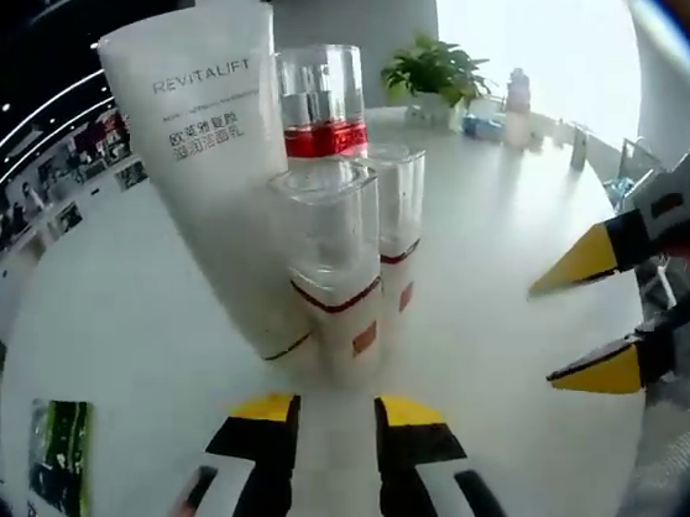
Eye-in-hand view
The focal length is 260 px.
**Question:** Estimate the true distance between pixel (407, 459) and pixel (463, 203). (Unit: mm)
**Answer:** 318

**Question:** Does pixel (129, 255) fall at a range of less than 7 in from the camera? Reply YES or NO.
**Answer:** NO

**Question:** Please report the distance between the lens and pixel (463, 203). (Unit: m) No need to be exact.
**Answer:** 0.31

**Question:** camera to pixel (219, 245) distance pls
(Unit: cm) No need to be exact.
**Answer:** 8

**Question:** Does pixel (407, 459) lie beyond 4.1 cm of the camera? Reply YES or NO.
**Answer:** YES

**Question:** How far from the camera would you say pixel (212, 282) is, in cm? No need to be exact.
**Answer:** 10

